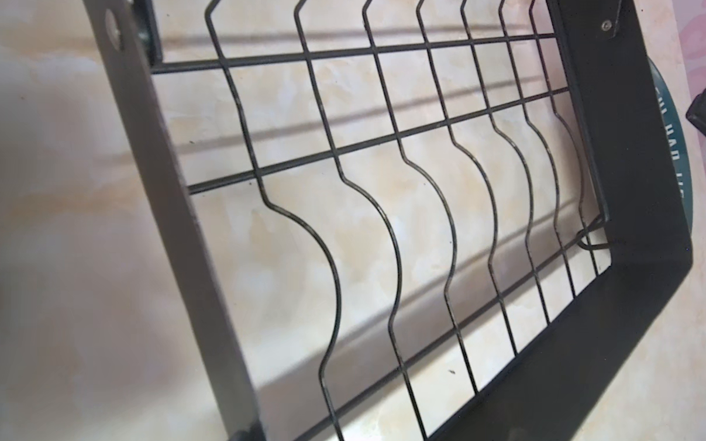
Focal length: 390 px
Distance from camera to the point at (x=474, y=217): does it exceed 30 centimetres?
no

Depth of the point at (x=85, y=372) from the viewer?
about 13 centimetres

How far is the point at (x=85, y=372) located from the point at (x=474, y=217)?
about 18 centimetres

how far between the point at (x=396, y=430) and the point at (x=523, y=160)
about 17 centimetres

Measure how far the point at (x=324, y=126) and the point at (x=119, y=276) are from each other.
about 10 centimetres

i need the depth for the point at (x=360, y=56)
about 19 centimetres

Which is the far one, the point at (x=396, y=430) or the point at (x=523, y=160)?
the point at (x=523, y=160)

Tell me the distance from the camera to the point at (x=324, y=126).
about 18 centimetres

